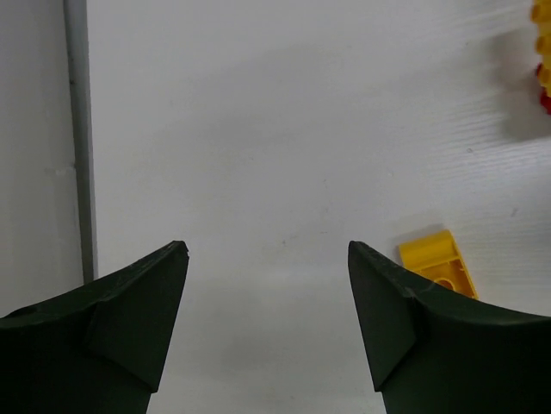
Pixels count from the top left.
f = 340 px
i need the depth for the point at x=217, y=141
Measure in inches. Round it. Around 11 in.
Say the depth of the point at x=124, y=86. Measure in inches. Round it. Around 13 in.
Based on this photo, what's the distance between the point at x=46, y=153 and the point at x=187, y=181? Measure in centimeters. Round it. Around 21 cm.
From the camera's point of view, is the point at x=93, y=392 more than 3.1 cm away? Yes.
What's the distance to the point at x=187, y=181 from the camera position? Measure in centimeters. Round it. Around 29 cm.
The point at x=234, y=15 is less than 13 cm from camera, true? No.
